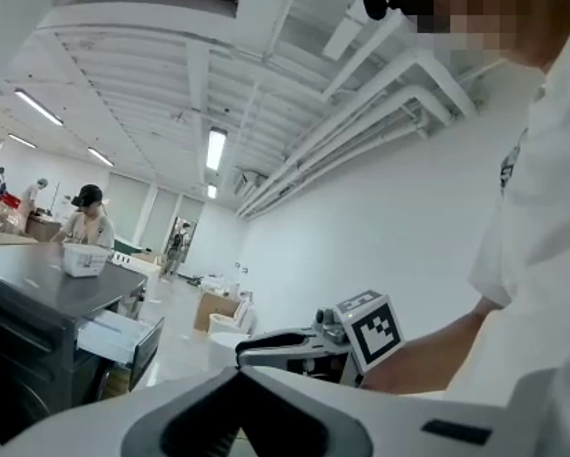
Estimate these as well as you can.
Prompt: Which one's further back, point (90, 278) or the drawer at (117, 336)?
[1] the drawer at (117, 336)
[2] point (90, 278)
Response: 2

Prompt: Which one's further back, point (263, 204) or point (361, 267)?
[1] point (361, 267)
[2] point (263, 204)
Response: 2

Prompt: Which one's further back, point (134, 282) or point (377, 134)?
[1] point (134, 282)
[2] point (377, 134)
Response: 2

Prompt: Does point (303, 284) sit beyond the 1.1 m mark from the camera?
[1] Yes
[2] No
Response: 1

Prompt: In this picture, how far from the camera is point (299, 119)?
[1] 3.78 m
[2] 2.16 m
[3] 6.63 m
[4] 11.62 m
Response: 2

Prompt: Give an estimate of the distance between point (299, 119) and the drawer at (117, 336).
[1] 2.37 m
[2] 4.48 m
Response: 1

